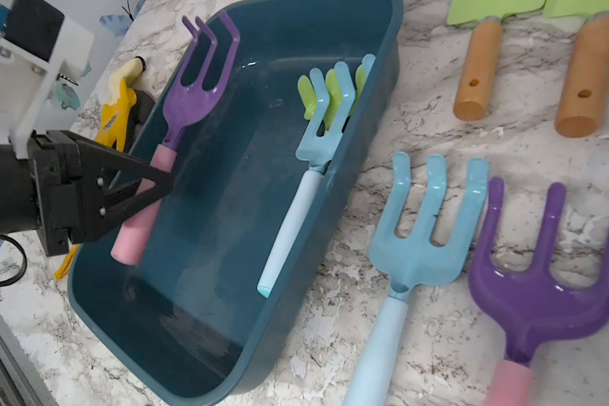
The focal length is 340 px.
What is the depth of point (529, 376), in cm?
18.9
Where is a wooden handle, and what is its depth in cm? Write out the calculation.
Pixel: (598, 38)
Opposite edges: (575, 137), (603, 17)
Apparent size = √((603 − 575)² + (137 − 17)²) = 123 px
Actual size ≈ 8.4 cm
Depth = focal length × actual size / apparent size = 340 × 8.4 / 123 = 23.2 cm
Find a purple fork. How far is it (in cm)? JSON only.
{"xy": [189, 101], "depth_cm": 29.9}
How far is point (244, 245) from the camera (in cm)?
33.8
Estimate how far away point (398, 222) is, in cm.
27.2
